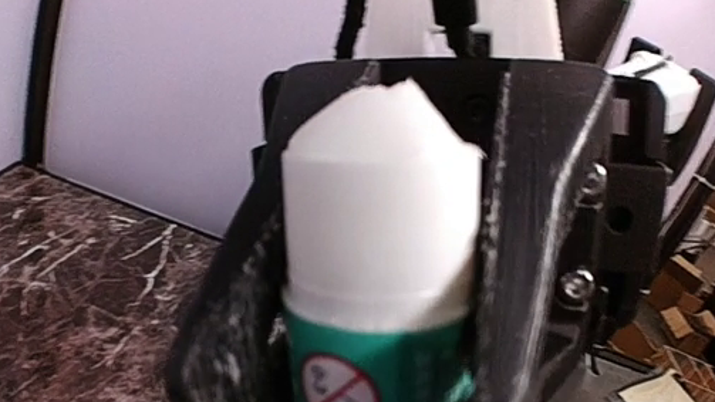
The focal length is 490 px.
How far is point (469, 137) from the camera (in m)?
0.099
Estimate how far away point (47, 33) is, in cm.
56.9
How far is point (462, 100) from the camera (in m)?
0.098
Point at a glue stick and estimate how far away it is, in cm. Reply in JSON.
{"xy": [380, 174], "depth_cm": 4.1}
